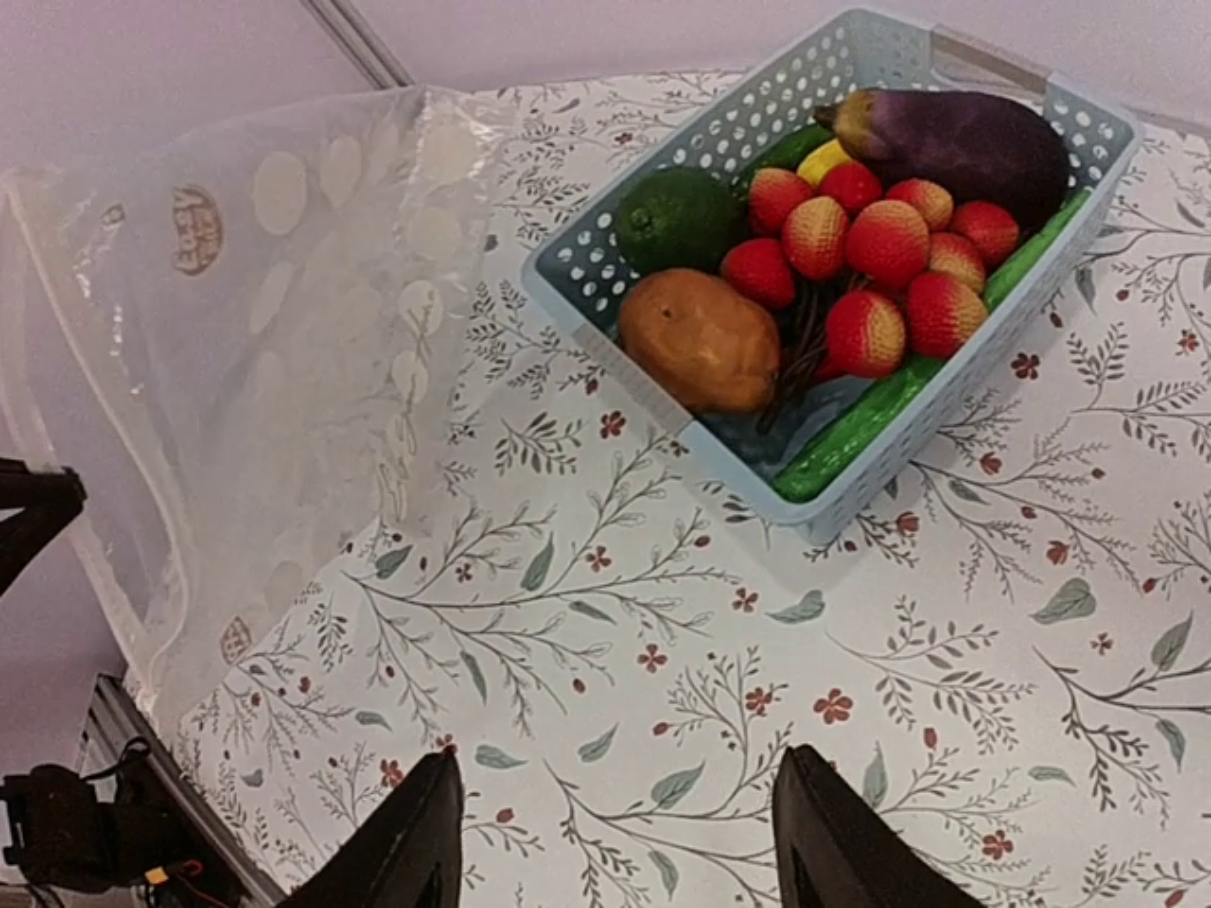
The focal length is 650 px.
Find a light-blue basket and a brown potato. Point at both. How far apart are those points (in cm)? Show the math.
Light-blue basket: pixel (578, 275), depth ≈ 35.3 cm
Brown potato: pixel (695, 335), depth ≈ 27.9 cm
Gap across the image ≈ 7.3 cm
Depth gap = 35.3 - 27.9 = 7.4 cm
Straight-line distance = √(gap across the image² + depth gap²) = √(7.3² + 7.4²) = 10.4 cm
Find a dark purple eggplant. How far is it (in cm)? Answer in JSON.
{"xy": [977, 142], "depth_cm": 26.5}
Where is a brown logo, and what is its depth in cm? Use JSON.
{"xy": [195, 212], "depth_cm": 17.1}
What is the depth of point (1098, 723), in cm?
21.3
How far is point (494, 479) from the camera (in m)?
0.392
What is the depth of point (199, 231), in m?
0.175
